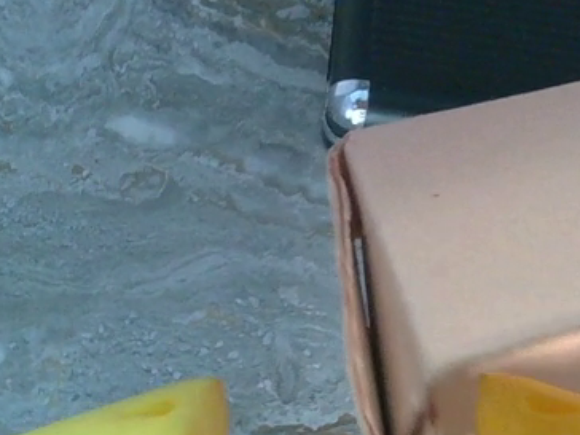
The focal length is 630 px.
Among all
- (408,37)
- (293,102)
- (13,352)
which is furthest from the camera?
(293,102)

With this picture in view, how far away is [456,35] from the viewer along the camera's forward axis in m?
0.243

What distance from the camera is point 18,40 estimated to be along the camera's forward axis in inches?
12.13

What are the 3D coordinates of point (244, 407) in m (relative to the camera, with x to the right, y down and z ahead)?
(-0.019, 0.079, 0.270)

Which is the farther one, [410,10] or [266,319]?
[266,319]

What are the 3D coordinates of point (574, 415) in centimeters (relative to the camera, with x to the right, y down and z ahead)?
(3.4, 2.4, 7.4)

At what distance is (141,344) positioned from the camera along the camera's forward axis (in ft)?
0.904

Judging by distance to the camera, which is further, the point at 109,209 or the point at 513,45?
the point at 109,209

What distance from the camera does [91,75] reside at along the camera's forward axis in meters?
0.304

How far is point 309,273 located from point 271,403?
0.189ft

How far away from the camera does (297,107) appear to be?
11.94 inches

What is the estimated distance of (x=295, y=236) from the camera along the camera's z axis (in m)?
0.288

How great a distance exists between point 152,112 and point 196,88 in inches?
0.95

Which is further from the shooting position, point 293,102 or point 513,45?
point 293,102

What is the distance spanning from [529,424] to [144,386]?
22.3 cm

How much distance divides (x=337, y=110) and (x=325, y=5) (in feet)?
0.330

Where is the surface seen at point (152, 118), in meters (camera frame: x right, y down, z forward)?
(-0.065, -0.047, 0.300)

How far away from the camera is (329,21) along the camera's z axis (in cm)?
31.5

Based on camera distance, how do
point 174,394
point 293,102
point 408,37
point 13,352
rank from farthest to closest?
point 293,102 > point 13,352 > point 408,37 > point 174,394

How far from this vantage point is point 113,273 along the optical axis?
28.2 cm

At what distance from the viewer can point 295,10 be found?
31.6cm

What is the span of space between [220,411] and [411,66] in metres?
0.180

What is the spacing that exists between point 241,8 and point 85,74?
3.27 inches
